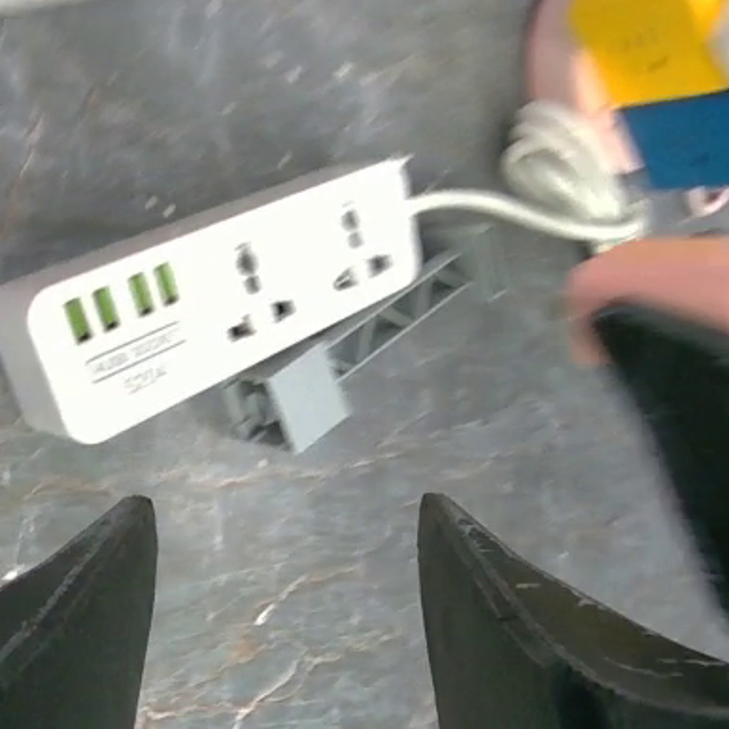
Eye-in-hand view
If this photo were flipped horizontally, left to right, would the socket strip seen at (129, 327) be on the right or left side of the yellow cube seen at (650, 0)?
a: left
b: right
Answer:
b
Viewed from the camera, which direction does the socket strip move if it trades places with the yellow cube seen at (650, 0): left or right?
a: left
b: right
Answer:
b
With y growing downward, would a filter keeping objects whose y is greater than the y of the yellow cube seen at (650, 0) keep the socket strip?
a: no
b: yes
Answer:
b
